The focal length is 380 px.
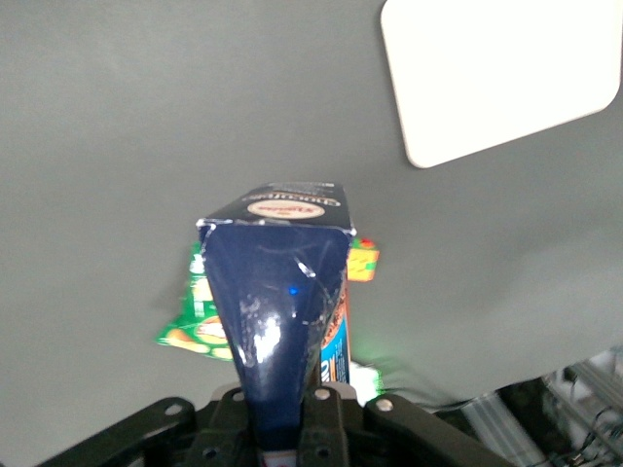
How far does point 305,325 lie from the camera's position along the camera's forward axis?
102 millimetres

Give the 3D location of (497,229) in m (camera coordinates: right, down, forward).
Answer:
(0.285, -0.015, 0.583)

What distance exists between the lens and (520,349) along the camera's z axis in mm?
700

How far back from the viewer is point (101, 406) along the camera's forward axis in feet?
1.968

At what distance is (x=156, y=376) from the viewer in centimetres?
58.9

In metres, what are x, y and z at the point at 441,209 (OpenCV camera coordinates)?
(0.187, -0.043, 0.554)

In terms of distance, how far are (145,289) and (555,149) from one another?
0.618m

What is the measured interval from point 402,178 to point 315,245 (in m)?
0.449

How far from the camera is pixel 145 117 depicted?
1.414 ft

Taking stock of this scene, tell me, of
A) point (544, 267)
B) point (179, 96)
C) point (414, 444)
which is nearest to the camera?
point (414, 444)

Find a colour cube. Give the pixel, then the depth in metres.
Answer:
[364, 260], 0.542 metres

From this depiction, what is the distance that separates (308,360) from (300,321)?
0.013 meters

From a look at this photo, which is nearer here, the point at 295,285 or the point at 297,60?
the point at 295,285

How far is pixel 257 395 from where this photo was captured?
102 mm

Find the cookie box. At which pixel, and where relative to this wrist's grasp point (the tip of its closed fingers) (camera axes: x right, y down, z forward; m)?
[280,292], offset (0.003, -0.038, -0.065)

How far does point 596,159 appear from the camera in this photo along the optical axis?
55.7 centimetres

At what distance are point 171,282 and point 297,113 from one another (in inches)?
11.31

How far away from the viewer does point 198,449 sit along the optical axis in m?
0.086

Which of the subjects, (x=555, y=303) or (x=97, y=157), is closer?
(x=97, y=157)
